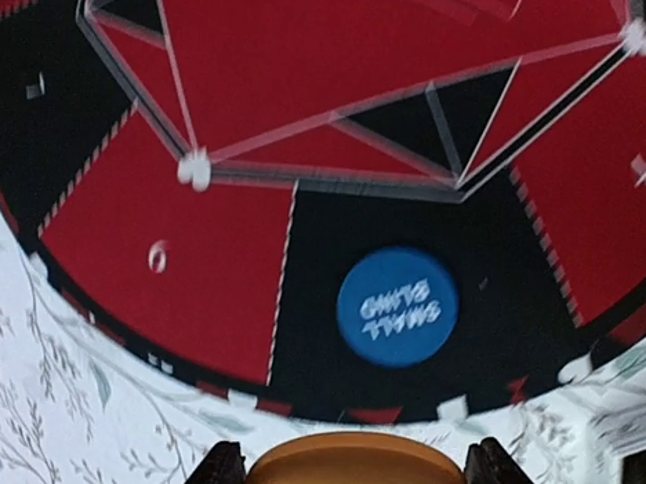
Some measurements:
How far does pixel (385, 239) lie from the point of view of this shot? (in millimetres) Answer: It's about 190 mm away.
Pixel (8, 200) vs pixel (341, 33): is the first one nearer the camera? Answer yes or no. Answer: no
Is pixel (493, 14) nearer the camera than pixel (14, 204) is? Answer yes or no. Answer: yes
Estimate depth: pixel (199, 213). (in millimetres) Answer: It's roughly 201 mm from the lens.
